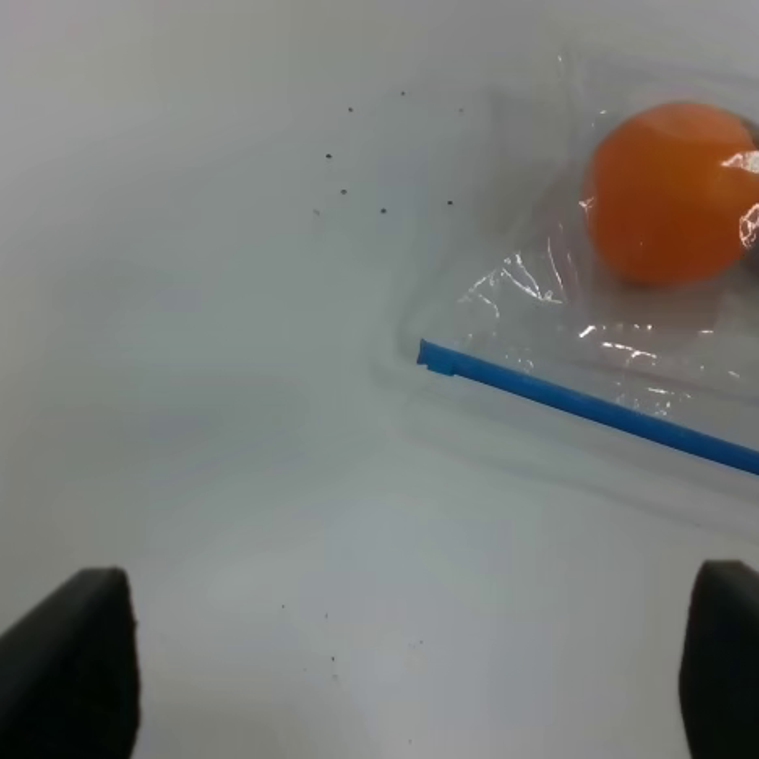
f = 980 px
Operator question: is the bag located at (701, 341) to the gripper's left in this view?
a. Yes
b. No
b
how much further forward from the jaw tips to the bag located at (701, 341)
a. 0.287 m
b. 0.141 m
a
